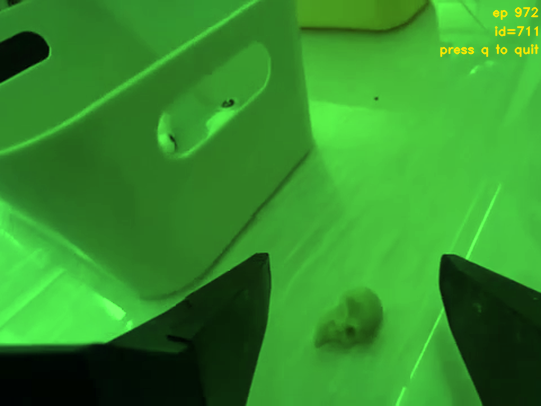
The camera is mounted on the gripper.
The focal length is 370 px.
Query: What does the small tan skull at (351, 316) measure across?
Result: 2.1 cm
